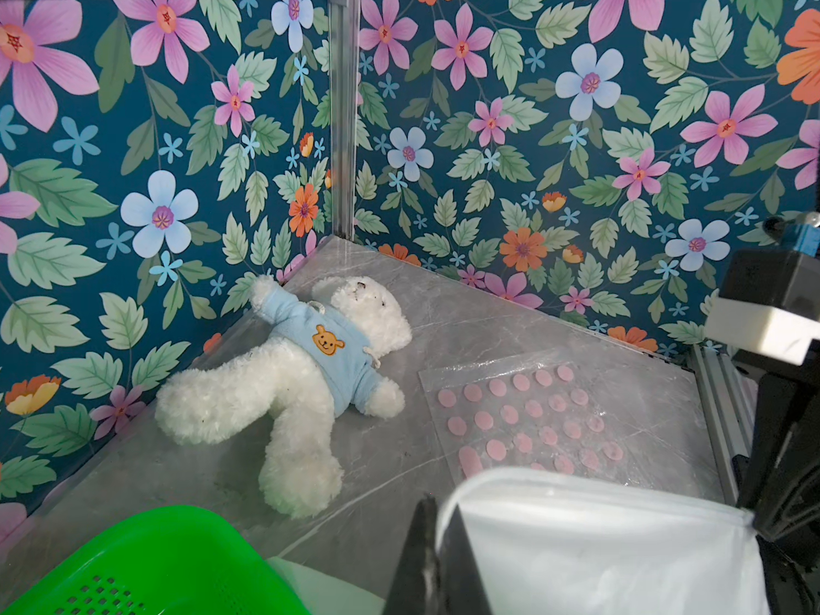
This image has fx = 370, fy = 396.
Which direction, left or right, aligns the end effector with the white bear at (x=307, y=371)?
Left
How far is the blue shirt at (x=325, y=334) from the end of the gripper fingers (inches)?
14.8 inches
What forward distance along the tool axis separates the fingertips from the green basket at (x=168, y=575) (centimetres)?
11.4 centimetres
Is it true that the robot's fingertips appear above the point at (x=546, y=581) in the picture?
Yes
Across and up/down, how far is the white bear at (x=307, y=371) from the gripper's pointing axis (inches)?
Left 6.0 inches, then down 6.3 inches
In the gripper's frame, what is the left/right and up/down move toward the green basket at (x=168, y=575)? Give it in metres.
Left 0.224 metres, then down 0.232 metres
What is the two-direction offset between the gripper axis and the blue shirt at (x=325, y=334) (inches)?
Left 5.5 inches, then down 5.5 inches
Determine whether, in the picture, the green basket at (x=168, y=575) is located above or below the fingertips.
Below
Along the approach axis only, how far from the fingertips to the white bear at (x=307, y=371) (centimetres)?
28.0 centimetres
